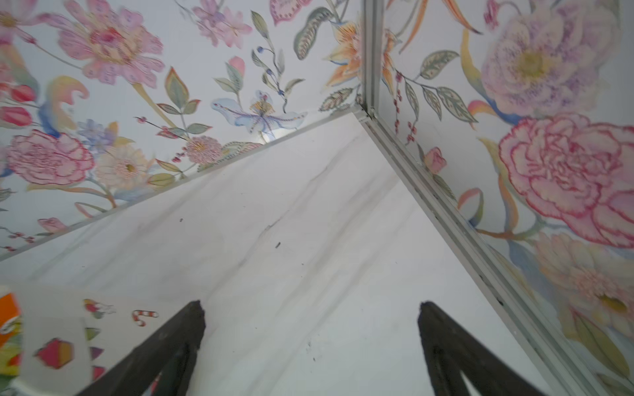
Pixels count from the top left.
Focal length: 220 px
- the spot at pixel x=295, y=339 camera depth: 0.35 meters
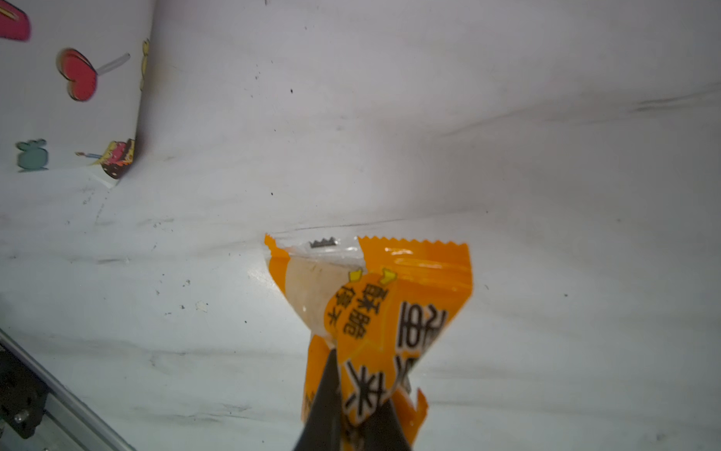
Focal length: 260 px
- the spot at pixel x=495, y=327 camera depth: 0.18 meters
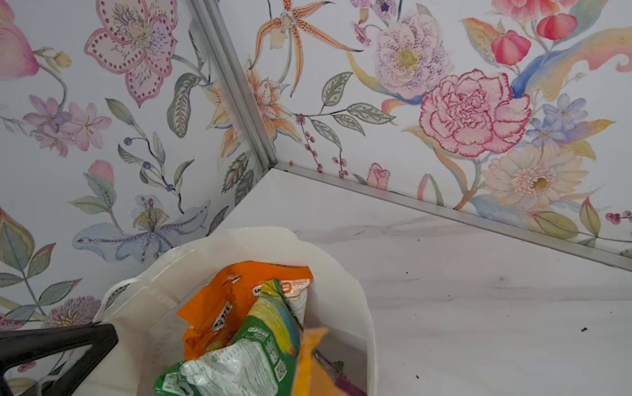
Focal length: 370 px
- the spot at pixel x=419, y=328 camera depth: 0.48 meters
